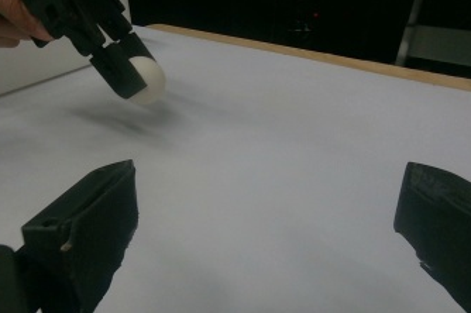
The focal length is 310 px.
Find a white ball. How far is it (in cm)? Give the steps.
Location: (148, 69)
Endpoints: (148, 58), (148, 103)
Apparent size = 103 - 58 = 45 px
Actual size ≈ 3.7 cm
Depth = focal length × actual size / apparent size = 310 × 3.7 / 45 = 25.5 cm
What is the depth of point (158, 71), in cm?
25.5
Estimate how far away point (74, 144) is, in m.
0.28
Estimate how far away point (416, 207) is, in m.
0.08
